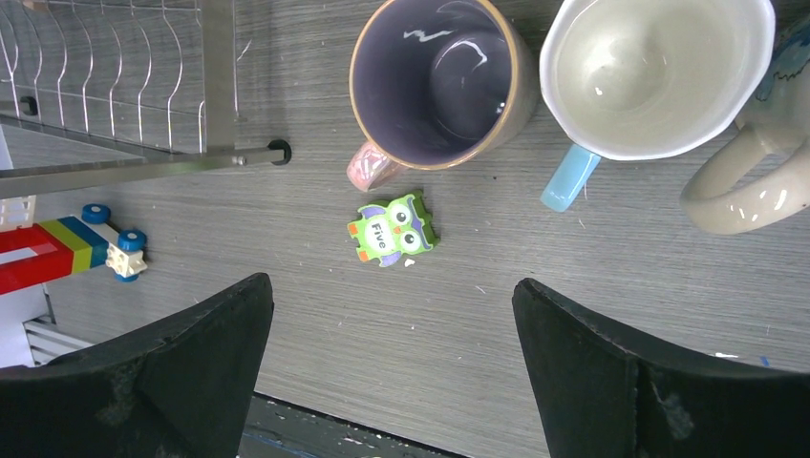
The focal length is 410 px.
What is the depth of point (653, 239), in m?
0.28
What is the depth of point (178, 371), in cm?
8.5
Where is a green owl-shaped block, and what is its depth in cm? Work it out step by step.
Location: (392, 233)
Edge pixels: (359, 242), (430, 215)
Span in pixels = √((430 − 359)² + (242 − 215)²) = 76 px
Real span ≈ 6.6 cm
Distance from the camera = focal length × real span ÷ span in pixels = 410 × 6.6 ÷ 76 = 35.6 cm
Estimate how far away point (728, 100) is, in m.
0.16
